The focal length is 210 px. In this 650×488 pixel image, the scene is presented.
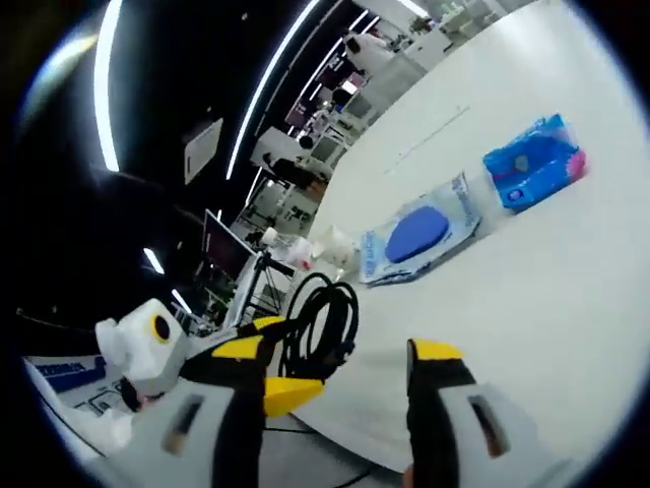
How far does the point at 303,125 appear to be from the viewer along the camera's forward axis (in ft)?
10.641

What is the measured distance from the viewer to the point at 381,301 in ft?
0.984

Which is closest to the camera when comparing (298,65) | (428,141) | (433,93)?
(428,141)

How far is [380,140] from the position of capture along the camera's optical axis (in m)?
0.711

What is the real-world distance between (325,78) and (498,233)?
3432 mm

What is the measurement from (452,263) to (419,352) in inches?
6.55

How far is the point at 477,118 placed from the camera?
27.4 cm

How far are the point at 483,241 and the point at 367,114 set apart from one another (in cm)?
255.3

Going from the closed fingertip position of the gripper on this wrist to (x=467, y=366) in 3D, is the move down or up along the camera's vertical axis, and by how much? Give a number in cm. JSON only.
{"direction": "down", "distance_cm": 5.1}

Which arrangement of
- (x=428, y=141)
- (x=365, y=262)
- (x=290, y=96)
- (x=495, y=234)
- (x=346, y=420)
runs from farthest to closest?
(x=290, y=96) > (x=428, y=141) > (x=365, y=262) > (x=346, y=420) > (x=495, y=234)

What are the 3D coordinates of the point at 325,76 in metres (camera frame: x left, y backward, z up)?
(0.129, -2.464, 2.568)

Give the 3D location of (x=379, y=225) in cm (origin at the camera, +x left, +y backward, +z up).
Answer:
(-8.9, -41.3, 4.3)

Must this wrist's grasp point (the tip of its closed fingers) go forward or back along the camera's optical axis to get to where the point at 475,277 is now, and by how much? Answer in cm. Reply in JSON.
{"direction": "forward", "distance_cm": 5.6}

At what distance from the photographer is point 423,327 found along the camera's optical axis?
21.2 cm

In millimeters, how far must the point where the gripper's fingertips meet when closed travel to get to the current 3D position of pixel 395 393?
134

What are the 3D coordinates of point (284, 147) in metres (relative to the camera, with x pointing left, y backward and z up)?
(1.258, -4.952, 2.540)

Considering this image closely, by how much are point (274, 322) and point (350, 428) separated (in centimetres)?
17.4

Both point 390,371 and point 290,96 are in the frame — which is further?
point 290,96

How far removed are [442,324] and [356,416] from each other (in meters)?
0.158

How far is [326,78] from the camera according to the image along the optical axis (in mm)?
2481

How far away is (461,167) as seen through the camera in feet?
0.899

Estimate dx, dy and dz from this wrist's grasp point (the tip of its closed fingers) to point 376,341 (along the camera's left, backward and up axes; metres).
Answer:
(-0.045, -0.135, -0.070)

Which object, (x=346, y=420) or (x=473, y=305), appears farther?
(x=346, y=420)

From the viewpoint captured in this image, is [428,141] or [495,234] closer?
[495,234]

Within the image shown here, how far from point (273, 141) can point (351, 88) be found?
2927mm

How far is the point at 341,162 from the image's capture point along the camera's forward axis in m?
1.123

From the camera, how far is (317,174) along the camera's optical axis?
353.8cm
